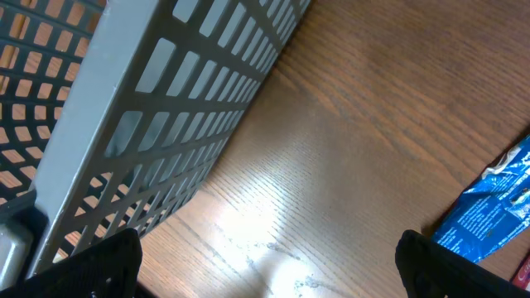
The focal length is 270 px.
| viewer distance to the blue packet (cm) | 27.5 |
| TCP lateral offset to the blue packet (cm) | 23.0 to the right |
